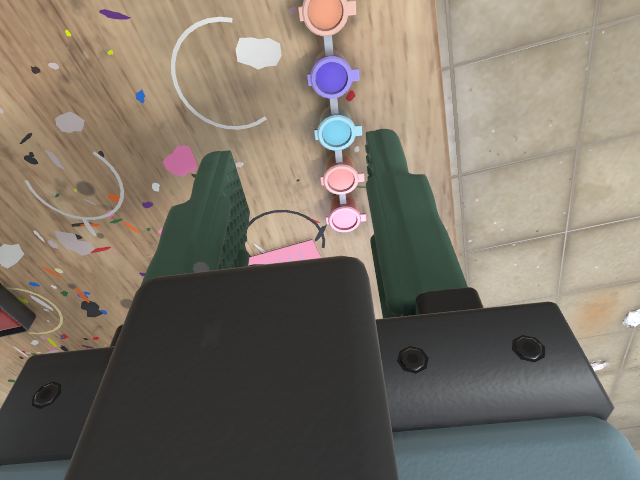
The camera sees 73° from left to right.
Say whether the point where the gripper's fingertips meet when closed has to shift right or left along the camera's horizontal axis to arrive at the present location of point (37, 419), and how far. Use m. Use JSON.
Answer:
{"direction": "left", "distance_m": 0.039}

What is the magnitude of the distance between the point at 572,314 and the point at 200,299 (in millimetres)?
1811

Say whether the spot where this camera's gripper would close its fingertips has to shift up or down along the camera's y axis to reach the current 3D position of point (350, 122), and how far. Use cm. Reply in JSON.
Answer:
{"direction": "up", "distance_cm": 3.9}

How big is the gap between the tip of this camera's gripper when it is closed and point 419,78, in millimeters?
118

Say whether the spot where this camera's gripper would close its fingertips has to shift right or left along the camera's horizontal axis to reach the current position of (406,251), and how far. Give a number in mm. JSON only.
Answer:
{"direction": "right", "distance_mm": 26}

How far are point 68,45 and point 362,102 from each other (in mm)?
155

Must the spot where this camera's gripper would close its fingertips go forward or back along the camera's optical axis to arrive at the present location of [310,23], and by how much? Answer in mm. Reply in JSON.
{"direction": "forward", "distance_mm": 42}

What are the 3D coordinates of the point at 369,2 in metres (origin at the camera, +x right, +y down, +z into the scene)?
(0.024, -0.115, 0.210)

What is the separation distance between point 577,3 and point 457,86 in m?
0.27

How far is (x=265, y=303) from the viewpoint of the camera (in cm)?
5.2

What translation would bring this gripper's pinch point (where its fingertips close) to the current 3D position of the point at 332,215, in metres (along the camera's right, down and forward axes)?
(0.014, 0.008, 0.116)

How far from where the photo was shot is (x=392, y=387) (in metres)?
0.07

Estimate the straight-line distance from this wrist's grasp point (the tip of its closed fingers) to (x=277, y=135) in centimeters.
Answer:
10.8

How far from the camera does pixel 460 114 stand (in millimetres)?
1054

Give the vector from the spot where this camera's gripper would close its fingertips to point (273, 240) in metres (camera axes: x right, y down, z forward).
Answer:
(-0.027, 0.024, 0.154)

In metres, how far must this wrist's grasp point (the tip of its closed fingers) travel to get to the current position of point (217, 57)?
0.11

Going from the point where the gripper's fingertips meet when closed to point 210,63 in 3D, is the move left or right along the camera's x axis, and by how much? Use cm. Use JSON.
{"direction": "left", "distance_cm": 5.2}

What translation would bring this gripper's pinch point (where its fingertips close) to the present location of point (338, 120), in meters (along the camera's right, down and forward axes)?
(0.016, -0.040, 0.075)

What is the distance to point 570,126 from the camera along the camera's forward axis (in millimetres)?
1081

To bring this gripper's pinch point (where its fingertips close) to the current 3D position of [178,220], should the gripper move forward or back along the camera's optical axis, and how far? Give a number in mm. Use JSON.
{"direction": "back", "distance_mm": 36}
